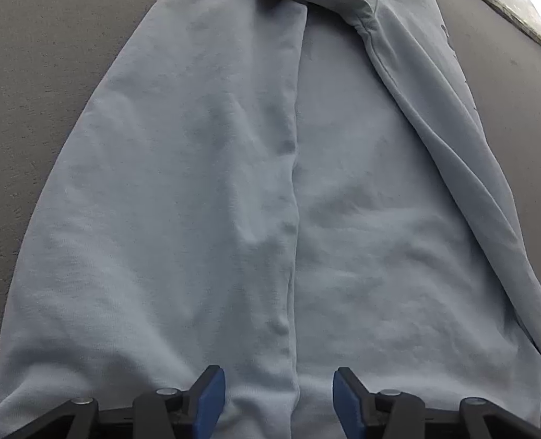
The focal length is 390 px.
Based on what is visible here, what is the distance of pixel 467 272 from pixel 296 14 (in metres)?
0.215

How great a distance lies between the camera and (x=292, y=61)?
235 mm

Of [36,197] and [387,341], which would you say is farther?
[387,341]

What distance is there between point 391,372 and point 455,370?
1.81 inches

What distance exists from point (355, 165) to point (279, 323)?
0.112 m

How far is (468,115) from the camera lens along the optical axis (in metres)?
0.255

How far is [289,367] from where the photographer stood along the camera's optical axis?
15.7 cm

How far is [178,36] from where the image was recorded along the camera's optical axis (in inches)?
8.95

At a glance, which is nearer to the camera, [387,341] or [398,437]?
[398,437]

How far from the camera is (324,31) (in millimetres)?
283

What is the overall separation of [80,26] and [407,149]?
9.28 inches

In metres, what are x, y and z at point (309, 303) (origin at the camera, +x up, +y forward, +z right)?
(-0.040, 0.184, 0.019)

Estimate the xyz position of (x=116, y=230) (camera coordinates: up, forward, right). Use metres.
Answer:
(-0.003, 0.162, -0.067)

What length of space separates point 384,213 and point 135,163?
0.140 meters

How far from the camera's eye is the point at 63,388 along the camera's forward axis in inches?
4.82

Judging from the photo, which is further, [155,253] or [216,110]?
[216,110]

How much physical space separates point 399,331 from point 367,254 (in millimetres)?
45

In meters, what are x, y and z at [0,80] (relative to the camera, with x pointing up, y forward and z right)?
(0.091, 0.183, -0.159)

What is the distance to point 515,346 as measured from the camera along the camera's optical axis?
21.6 centimetres

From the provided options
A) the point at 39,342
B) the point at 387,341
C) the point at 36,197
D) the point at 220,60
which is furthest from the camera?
the point at 220,60

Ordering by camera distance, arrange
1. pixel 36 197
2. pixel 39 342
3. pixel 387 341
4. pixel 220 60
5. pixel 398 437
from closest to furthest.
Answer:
pixel 398 437
pixel 39 342
pixel 36 197
pixel 387 341
pixel 220 60

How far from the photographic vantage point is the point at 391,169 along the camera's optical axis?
0.239 m

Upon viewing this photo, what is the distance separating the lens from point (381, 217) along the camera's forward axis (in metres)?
0.220
